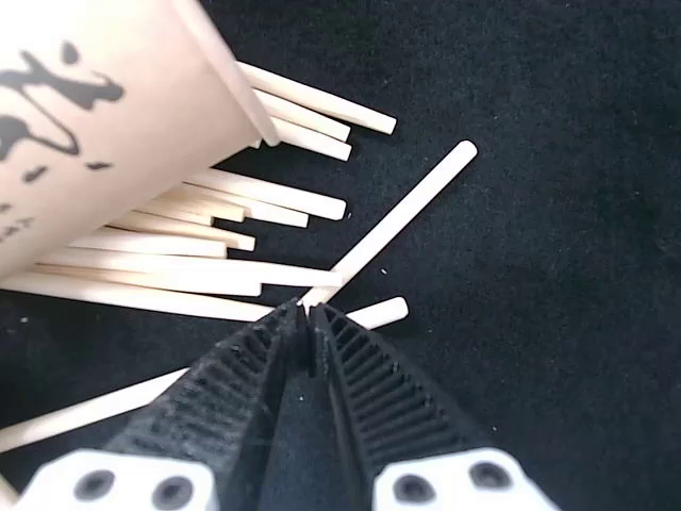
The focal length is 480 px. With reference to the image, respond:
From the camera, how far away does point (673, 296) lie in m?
0.141

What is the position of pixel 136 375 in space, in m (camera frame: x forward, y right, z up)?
(0.136, -0.055, -0.035)

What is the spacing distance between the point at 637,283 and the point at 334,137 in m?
0.098

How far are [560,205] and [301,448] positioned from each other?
0.332 ft

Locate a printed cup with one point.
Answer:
[97, 139]

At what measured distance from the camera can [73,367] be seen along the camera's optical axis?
13.6cm

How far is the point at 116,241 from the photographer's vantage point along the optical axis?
13.2 cm

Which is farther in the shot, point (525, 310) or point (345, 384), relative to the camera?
point (525, 310)

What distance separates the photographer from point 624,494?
0.140 m

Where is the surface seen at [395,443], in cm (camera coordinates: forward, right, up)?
(8.4, 1.1, -3.4)

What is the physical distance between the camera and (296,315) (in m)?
0.124

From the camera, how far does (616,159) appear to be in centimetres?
14.2

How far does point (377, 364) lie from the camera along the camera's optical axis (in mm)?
104

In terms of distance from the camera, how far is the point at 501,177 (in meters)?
0.141

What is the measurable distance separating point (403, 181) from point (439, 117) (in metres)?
0.022

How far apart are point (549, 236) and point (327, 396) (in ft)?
0.258

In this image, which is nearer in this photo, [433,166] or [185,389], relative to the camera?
[185,389]
